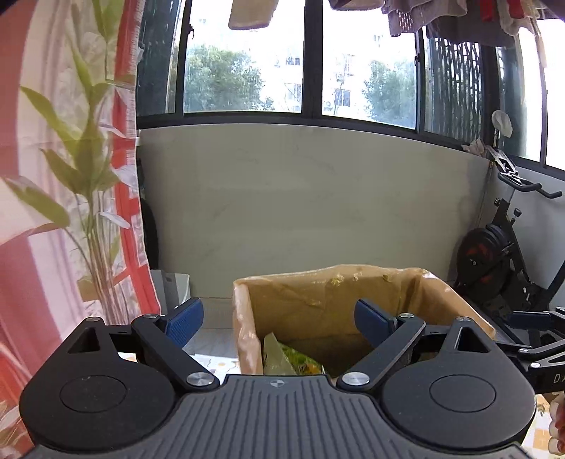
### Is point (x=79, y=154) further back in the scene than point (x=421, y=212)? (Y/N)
N

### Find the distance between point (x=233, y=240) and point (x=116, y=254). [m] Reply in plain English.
roughly 0.873 meters

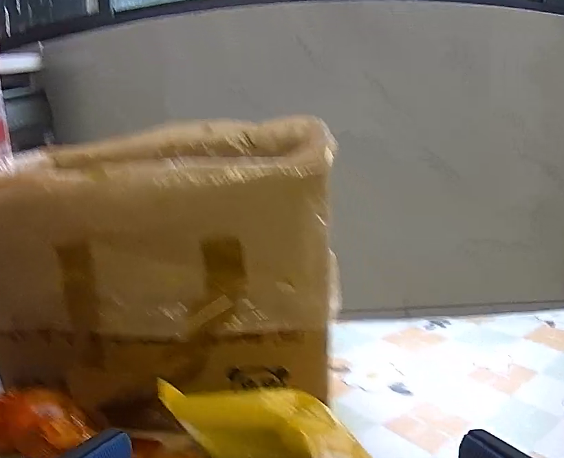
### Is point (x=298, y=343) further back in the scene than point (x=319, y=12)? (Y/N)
N

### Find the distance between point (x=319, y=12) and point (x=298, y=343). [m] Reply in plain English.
roughly 1.279 meters

